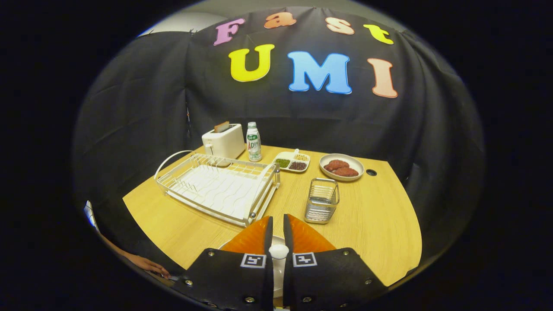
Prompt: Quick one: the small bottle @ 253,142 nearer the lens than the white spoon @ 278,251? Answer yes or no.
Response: No

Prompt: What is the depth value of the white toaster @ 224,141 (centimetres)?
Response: 54 cm

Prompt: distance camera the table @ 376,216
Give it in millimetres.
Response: 314 mm

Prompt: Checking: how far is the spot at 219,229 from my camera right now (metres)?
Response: 0.30 m

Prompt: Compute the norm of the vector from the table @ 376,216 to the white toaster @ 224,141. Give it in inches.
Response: 25 in

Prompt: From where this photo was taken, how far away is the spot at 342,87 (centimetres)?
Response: 61 cm

